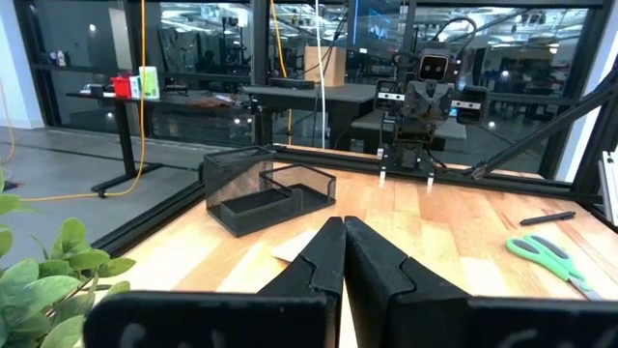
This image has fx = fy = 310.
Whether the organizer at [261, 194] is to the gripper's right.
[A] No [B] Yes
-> [A]
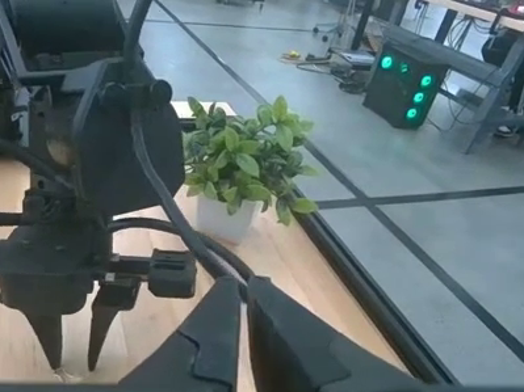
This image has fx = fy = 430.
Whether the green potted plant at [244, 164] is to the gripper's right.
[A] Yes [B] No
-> [A]
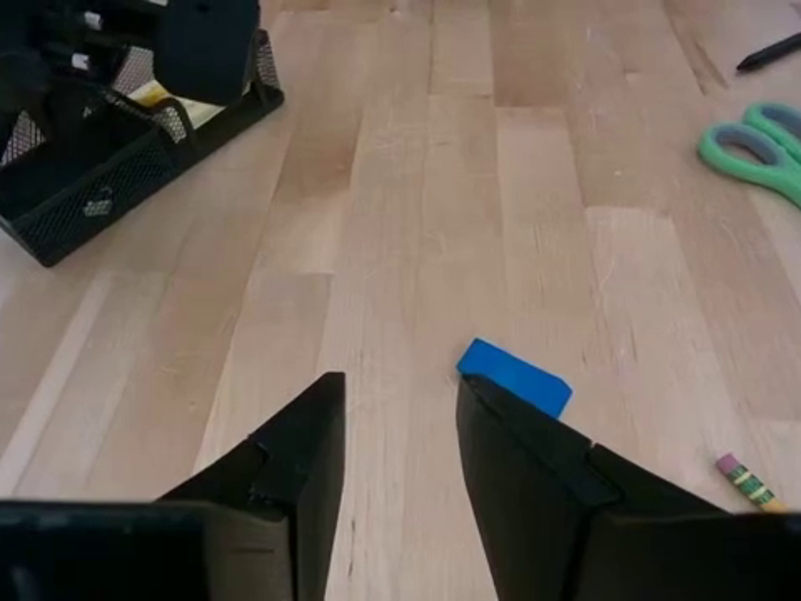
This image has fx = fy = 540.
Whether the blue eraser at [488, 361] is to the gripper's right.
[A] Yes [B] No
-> [A]
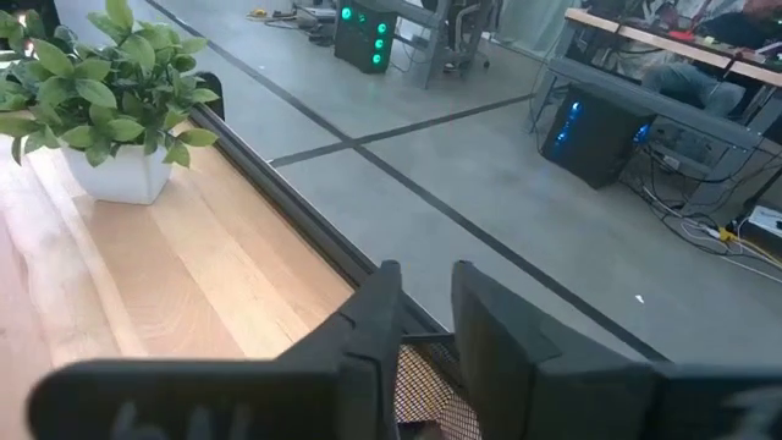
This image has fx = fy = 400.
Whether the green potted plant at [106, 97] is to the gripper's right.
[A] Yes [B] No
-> [B]
